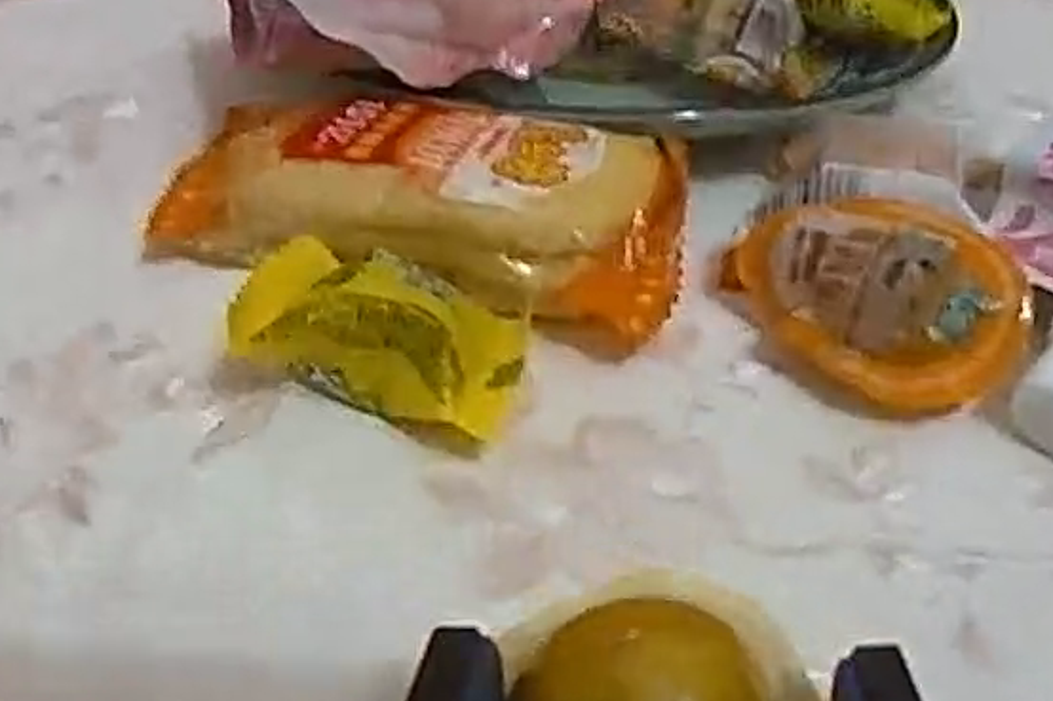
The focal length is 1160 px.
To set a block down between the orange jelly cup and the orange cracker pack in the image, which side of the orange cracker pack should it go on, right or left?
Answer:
right
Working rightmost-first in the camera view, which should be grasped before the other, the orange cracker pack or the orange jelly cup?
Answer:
the orange jelly cup
